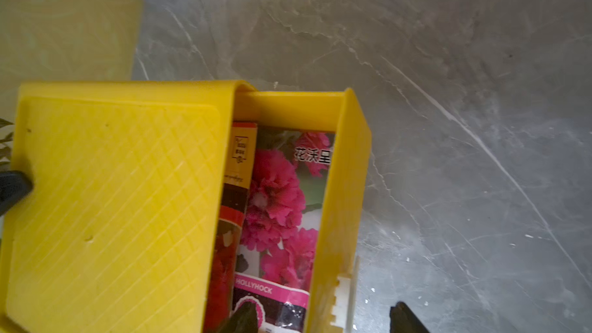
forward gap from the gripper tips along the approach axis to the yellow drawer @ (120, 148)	6.3 centimeters
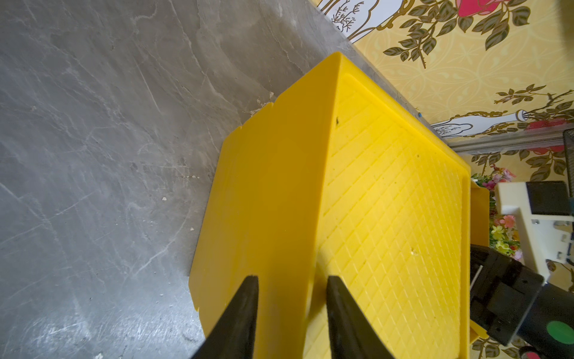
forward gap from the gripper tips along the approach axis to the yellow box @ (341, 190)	2.8 centimeters
